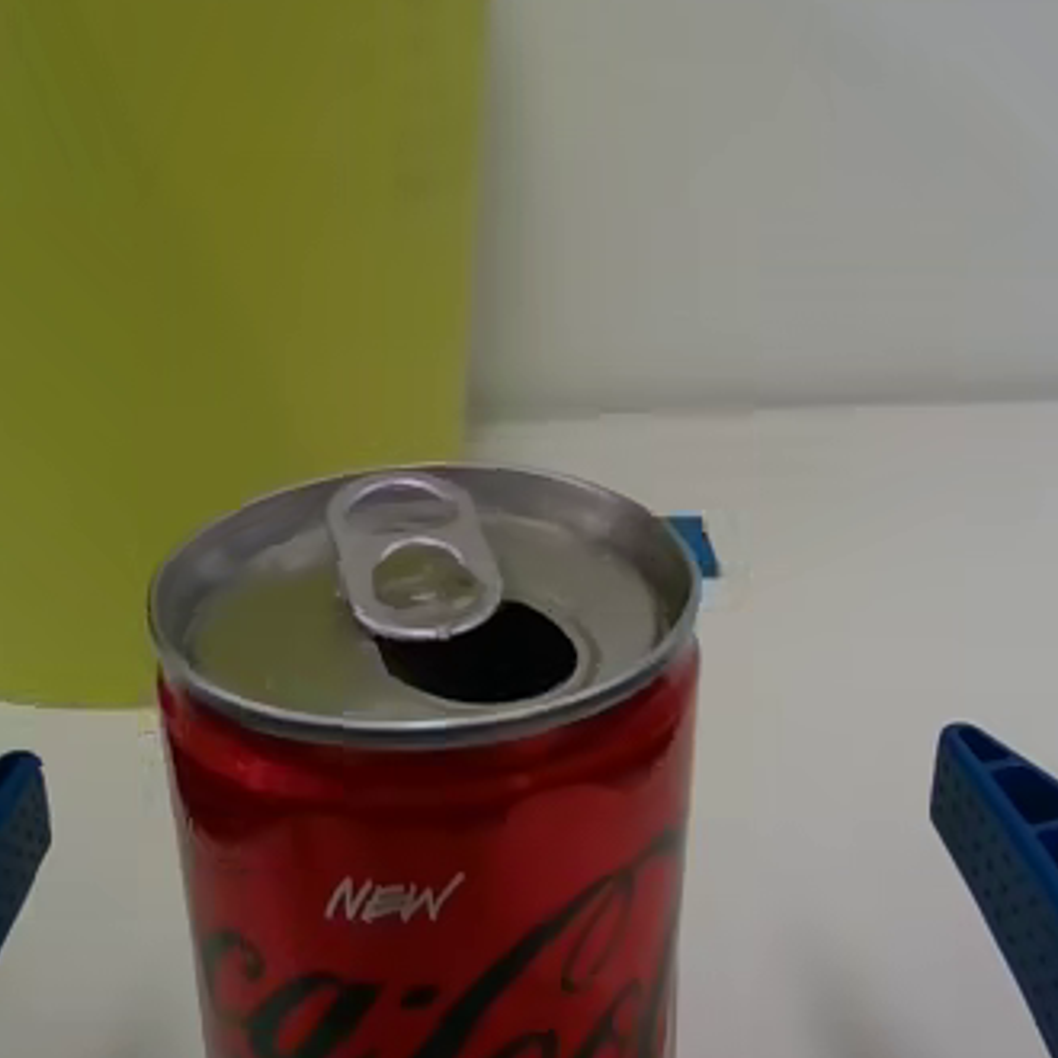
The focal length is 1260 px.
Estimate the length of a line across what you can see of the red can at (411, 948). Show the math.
True size: about 4.7 cm
Opposite edges: (193, 948), (678, 948)
Size in the image = 678 - 193 = 485 px
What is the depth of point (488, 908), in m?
0.103
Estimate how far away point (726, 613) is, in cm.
32.0
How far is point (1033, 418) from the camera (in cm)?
43.8
